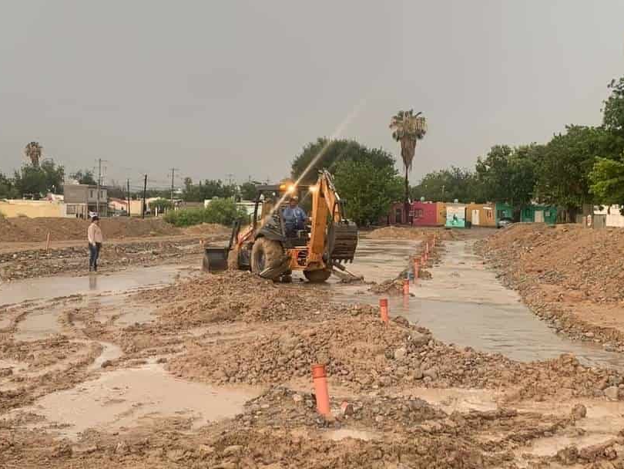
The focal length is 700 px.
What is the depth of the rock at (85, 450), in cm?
563.3
